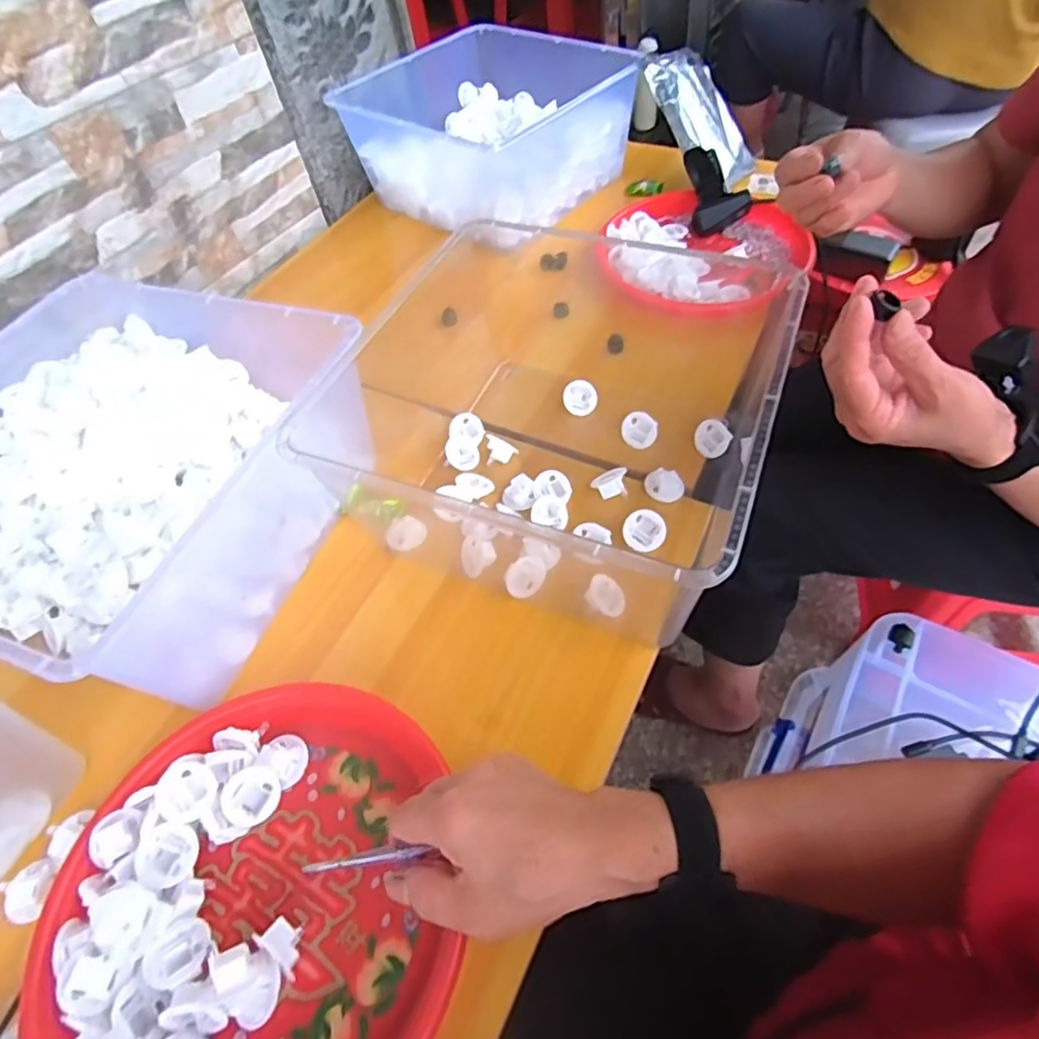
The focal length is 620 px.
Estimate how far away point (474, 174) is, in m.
0.75
